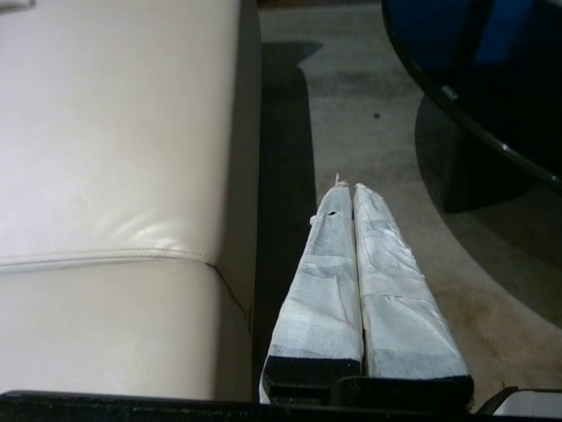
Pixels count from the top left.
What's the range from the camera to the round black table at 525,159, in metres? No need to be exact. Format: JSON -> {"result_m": 0.40}
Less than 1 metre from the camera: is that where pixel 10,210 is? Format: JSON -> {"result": true}
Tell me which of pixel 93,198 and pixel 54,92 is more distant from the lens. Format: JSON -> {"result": "pixel 54,92"}
